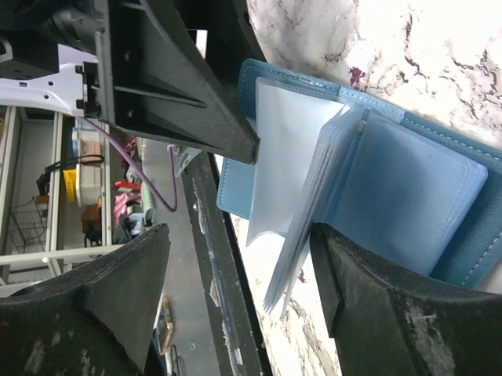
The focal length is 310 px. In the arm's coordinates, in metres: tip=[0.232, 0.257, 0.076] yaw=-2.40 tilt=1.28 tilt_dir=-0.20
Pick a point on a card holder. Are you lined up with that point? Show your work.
Card holder: at (474, 247)
Spot straight below the gripper: (343, 223)
Gap right in the image: about 0.071 m
Gap up in the image: about -0.004 m
Image right, in the arm's axes = (cos(yaw), sin(yaw)) = (cos(-2.40), sin(-2.40)) = (-0.737, -0.675)
Image up, in the arm's axes = (-sin(yaw), cos(yaw)) = (0.675, -0.737)
Move = gap right * image right + gap up * image up = 0.071 * (-0.737, -0.675) + (-0.004) * (0.675, -0.737) = (-0.055, -0.045) m
Goal = tip + move = (0.232, 0.257) + (-0.055, -0.045) = (0.177, 0.212) m
Distance to move = sqrt((-0.055)^2 + (-0.045)^2) = 0.071 m
Lined up (within 0.02 m)? 0.071 >= 0.02, so no
